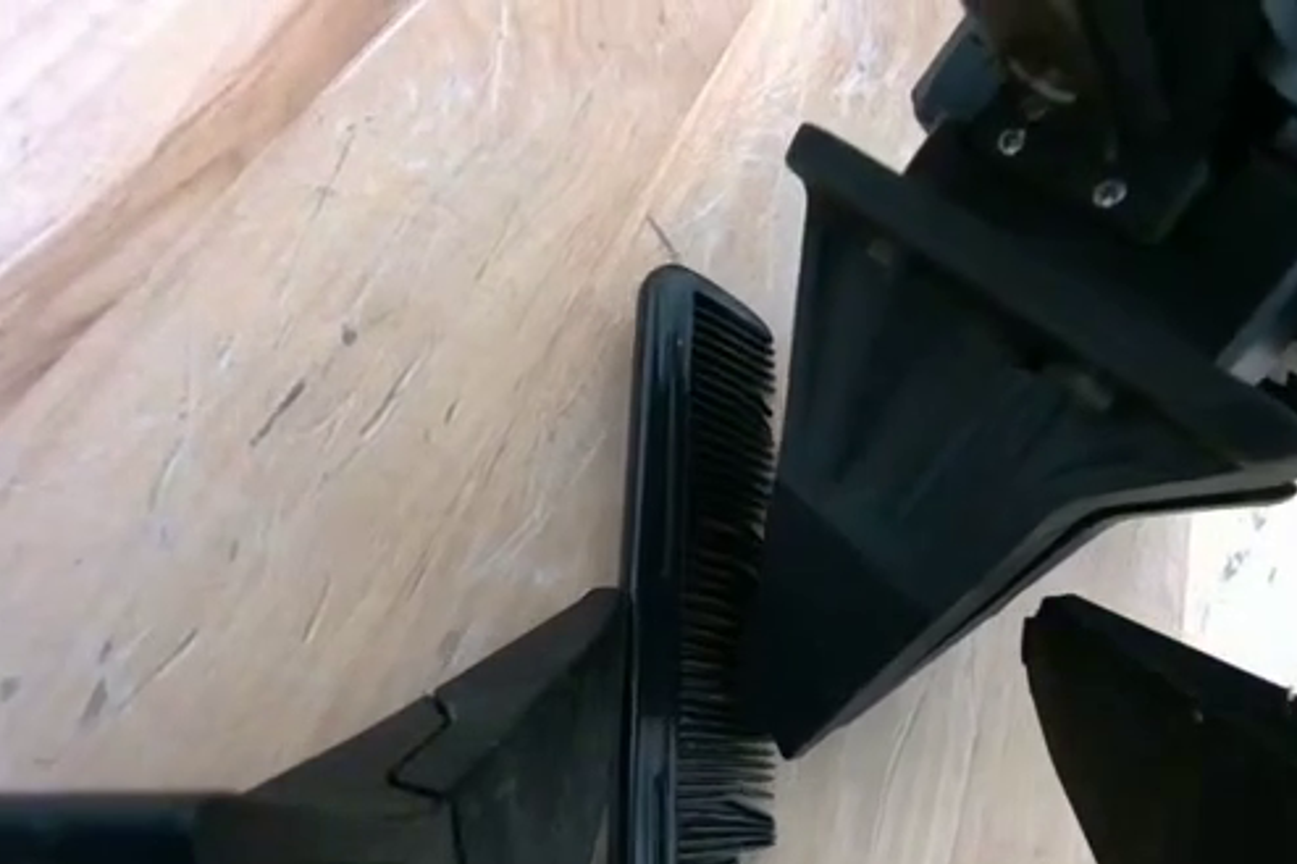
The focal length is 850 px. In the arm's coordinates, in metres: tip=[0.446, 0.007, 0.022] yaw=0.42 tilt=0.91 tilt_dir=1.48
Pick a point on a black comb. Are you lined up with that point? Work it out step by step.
Black comb: pixel (697, 526)
Where the gripper would land if it went straight down: (830, 621)
Gap right in the picture ≈ -0.015 m
Gap up in the picture ≈ 0.013 m
Picture right, in the arm's axes = (cos(yaw), sin(yaw)) = (cos(0.42), sin(0.42)) = (0.913, 0.408)
Picture up, in the arm's axes = (-sin(yaw), cos(yaw)) = (-0.408, 0.913)
Move = gap right × picture right + gap up × picture up = -0.015 × (0.913, 0.408) + 0.013 × (-0.408, 0.913) = (-0.019, 0.006) m
Goal = tip + move = (0.446, 0.007) + (-0.019, 0.006) = (0.427, 0.013) m
Distance to move = √((-0.019)² + 0.006²) = 0.01992 m
Lined up (within 0.02 m)? 0.01992 < 0.02, so yes
